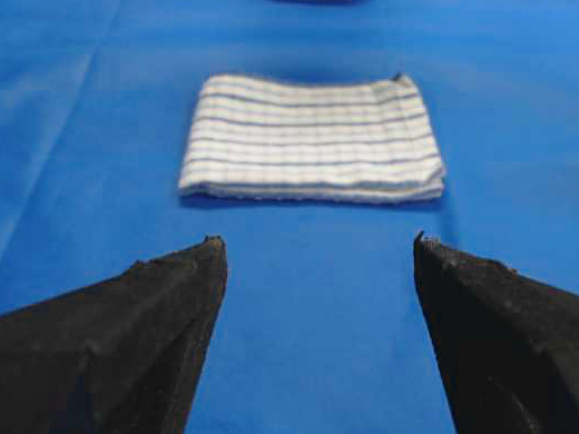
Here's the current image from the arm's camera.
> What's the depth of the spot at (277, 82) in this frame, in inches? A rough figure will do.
roughly 23 inches
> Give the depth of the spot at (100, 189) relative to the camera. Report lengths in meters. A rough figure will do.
roughly 0.50 meters
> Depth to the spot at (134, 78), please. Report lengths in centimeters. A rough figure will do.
roughly 61 centimeters
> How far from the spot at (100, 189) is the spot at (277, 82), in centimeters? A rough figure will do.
roughly 17 centimeters
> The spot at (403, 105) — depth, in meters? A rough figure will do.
roughly 0.56 meters
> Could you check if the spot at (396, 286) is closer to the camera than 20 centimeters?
nope
